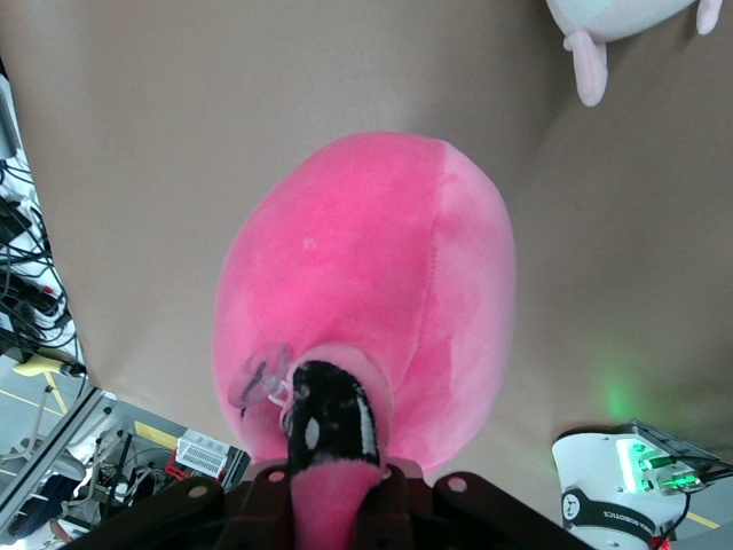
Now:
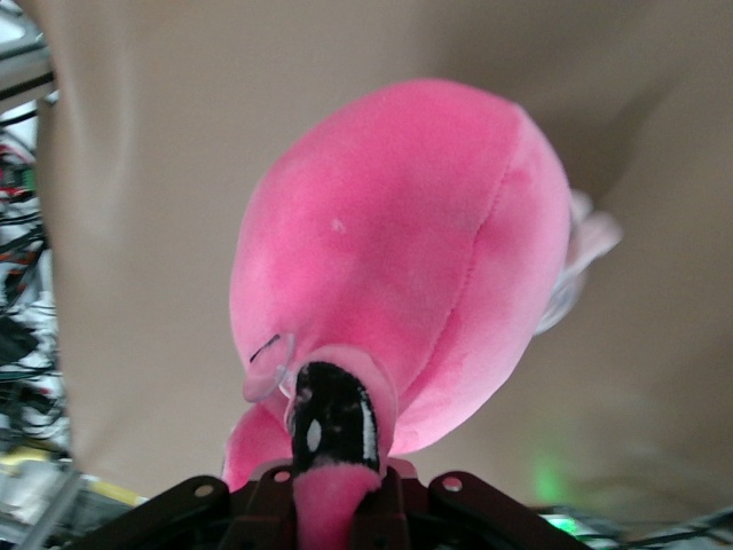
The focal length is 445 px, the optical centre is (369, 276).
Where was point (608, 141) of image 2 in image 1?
out of view
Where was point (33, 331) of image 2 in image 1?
[19, 205]
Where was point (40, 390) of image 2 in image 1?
[43, 288]
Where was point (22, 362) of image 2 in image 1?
[14, 245]
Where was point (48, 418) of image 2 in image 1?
[54, 320]
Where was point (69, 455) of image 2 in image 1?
[82, 369]
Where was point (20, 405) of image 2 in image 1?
[25, 304]
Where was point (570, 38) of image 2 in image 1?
out of view
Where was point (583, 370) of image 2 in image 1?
[693, 209]
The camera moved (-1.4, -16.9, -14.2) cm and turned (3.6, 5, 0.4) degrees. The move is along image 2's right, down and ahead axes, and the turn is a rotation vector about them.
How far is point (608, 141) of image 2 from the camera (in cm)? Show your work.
Match in image 1: out of view, so can't triangulate
Depth by eye ≈ 41.2 cm
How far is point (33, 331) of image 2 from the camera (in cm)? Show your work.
Match in image 1: (19, 205)
Lens distortion: small
With the camera's turn undone = (19, 205) rotated by (-3.6, -5, -0.4) degrees = (-46, 232)
Parallax in y = 232 − 331 = -99 px
Pixels from centre = 232 − 276 = -44 px
Depth = (focal length × move down − pixels from centre × move ahead) / parallax = (445 × (-16.9) − (-44) × (-14.2)) / (-99) = (-7520.5 − 624.8) / (-99) = -8145.3 / (-99) = 82.3 cm
